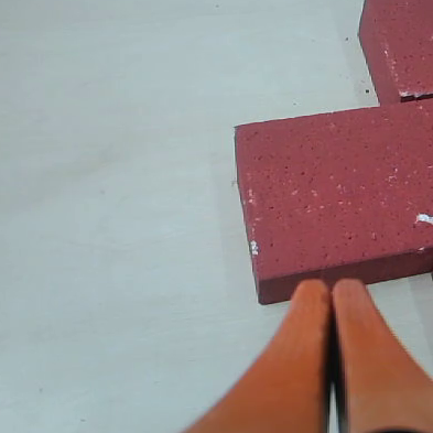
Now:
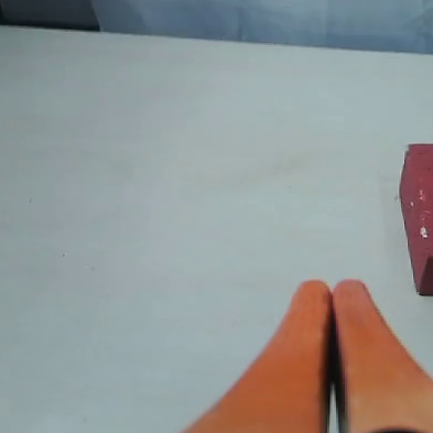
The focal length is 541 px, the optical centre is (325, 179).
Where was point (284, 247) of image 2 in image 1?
[103, 273]
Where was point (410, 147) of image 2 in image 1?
[238, 129]
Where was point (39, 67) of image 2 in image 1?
out of view
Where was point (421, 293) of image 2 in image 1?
[264, 304]
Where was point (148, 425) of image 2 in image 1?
out of view
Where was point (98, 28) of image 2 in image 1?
out of view
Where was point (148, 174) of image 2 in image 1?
out of view
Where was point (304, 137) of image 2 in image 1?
[120, 115]
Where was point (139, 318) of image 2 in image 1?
out of view
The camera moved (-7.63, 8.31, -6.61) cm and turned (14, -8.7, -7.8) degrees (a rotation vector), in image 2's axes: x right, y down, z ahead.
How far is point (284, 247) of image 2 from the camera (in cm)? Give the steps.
Same point in image 1: (103, 273)
Lens distortion: small
Corrected for the turn = (103, 273) rotated by (-14, 8.7, 7.8) degrees = (163, 382)
Parallax in y = 382 - 247 = 135 px
Pixels from centre = 382 - 179 = 203 px
Depth = (focal length · move down - pixels from centre · move ahead) / parallax = (541 · 8.31 - 203 · (-6.61)) / 135 = (4495.71 - (-1341.83)) / 135 = 5837.54 / 135 = 43.2 cm
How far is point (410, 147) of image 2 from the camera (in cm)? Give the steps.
Same point in image 1: (238, 129)
Lens distortion: small
Corrected for the turn = (238, 129) rotated by (-14, 8.7, 7.8) degrees = (319, 256)
Parallax in y = 256 - 147 = 109 px
Pixels from centre = 256 - 179 = 77 px
Depth = (focal length · move down - pixels from centre · move ahead) / parallax = (541 · 8.31 - 77 · (-6.61)) / 109 = (4495.71 - (-508.97)) / 109 = 5004.68 / 109 = 45.9 cm
